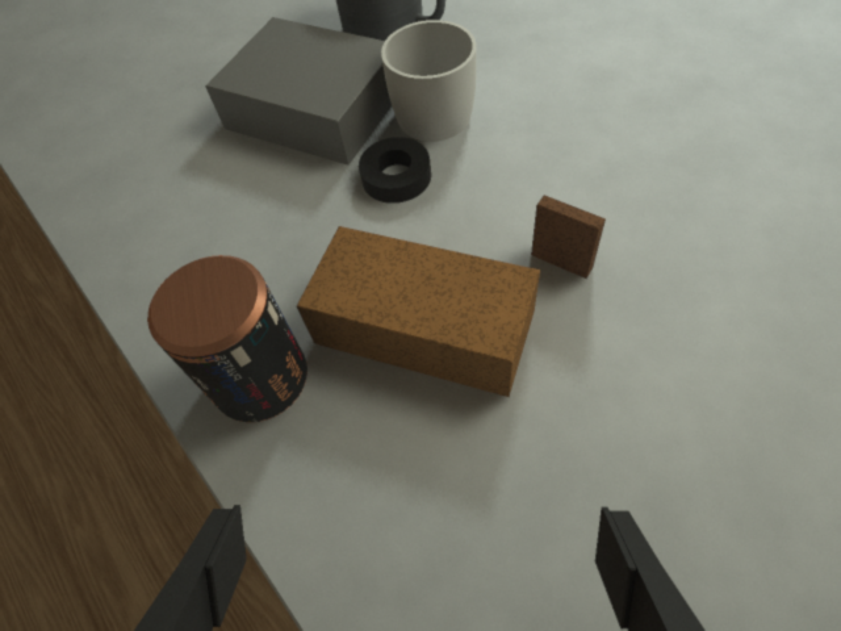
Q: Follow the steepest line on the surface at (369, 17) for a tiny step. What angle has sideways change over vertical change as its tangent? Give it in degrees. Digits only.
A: 1
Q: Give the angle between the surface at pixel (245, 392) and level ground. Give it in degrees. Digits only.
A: 90
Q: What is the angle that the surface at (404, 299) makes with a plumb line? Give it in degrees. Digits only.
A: 90
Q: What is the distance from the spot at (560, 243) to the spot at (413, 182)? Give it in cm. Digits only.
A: 14.5
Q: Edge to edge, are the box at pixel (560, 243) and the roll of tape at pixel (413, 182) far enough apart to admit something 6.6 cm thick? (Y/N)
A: Y
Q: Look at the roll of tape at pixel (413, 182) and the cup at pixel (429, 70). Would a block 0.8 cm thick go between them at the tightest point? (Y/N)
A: Y
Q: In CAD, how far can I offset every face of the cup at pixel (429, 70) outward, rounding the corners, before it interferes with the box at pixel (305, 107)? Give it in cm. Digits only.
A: 0.5
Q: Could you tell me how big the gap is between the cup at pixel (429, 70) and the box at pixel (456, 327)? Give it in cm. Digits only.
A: 15.6
